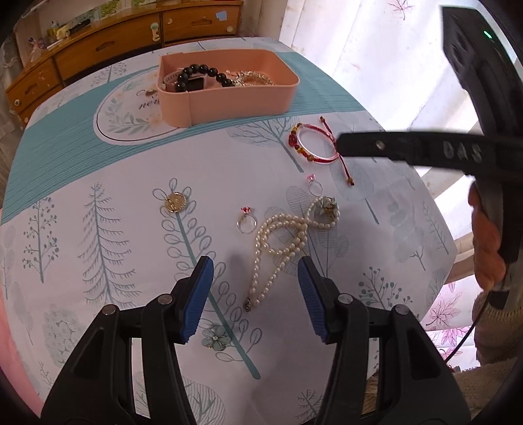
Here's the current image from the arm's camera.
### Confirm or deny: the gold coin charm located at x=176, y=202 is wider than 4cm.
no

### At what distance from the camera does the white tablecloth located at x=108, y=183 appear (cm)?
roughly 16.6cm

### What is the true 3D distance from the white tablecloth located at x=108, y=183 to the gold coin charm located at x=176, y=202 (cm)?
roughly 8.6cm

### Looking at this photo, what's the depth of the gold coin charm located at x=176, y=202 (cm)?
roughly 16.5cm

